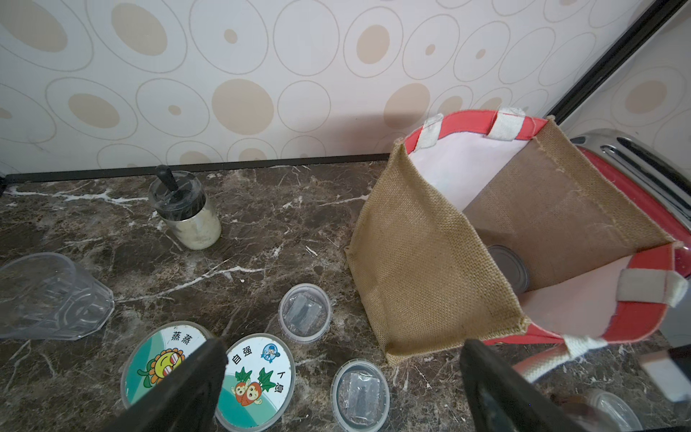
What's the distance from the claw tips to the canvas bag seen at 486,179? 40.1 centimeters
Robot, how far forward along the approach axis is the cartoon label seen at 169,347 from your fingertips? 10.5 centimeters
Q: lateral offset of the cartoon label seen at 169,347 from the end effector's fingertips. left: 18.1 centimeters
